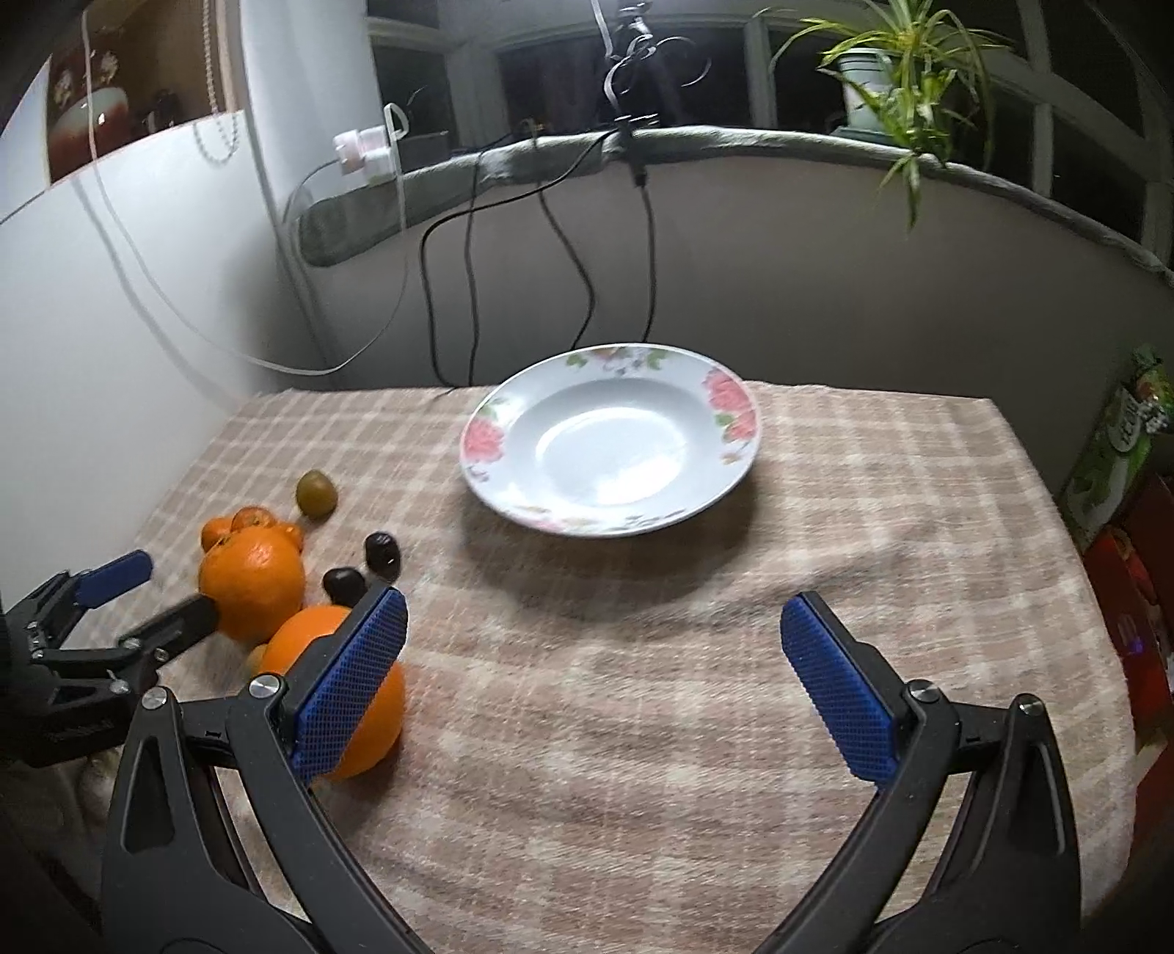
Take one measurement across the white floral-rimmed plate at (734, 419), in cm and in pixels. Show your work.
True size ≈ 17.3 cm
Edges: (459, 446), (761, 435)
Size in the image = √((761 - 459)² + (446 - 435)²) = 302 px
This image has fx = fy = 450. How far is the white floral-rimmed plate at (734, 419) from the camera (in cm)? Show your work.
Distance = focal length × true size / size in the image = 450 × 17.3 / 302 = 25.8 cm
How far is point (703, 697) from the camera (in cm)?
16.5
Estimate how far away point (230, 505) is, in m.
0.304
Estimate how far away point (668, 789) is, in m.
0.136
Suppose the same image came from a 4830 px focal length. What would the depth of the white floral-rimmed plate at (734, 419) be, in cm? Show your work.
Distance = focal length × true size / size in the image = 4830 × 17.3 / 302 = 276.7 cm
